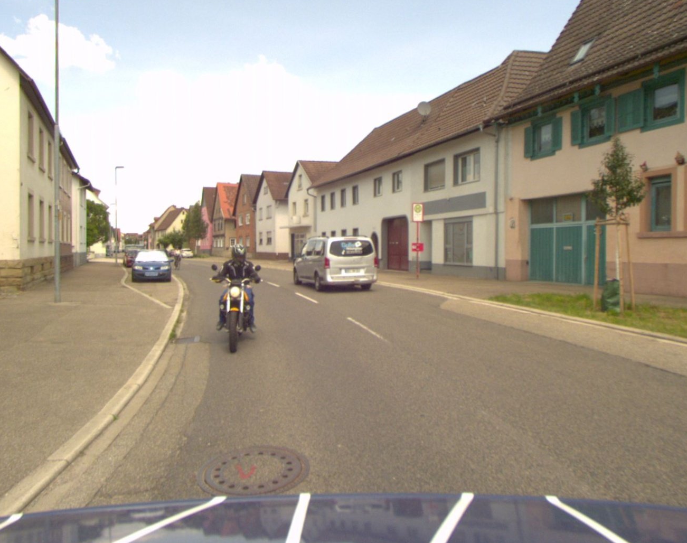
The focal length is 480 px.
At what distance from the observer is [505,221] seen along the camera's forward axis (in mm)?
18291

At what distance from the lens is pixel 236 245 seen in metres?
71.5

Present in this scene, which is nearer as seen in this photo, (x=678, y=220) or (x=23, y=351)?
(x=23, y=351)

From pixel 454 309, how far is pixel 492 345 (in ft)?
14.1

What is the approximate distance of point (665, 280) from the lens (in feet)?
41.9

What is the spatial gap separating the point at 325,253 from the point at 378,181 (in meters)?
14.5

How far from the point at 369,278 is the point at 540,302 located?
4705mm

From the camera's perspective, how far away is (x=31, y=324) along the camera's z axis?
31.5 ft

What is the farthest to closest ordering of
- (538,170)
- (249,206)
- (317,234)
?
(249,206) → (317,234) → (538,170)

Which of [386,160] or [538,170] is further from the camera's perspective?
[386,160]

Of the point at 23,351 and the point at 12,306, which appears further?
the point at 12,306

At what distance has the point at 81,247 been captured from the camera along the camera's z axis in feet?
118

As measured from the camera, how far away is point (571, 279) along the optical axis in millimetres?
16173

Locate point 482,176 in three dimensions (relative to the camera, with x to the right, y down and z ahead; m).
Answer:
(5.39, -3.77, 19.40)

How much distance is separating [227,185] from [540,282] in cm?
6369

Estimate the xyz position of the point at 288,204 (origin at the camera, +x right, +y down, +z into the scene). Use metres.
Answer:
(-5.89, -6.89, 48.65)

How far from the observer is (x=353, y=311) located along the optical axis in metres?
12.0

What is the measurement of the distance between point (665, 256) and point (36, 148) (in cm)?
2087

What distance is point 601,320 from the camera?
1005 centimetres

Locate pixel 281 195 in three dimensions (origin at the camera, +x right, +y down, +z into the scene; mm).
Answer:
(-6449, -7720, 48099)

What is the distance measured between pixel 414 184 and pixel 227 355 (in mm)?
18453

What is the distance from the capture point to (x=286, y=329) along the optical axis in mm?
9883

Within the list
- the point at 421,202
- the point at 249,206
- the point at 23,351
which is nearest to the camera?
the point at 23,351
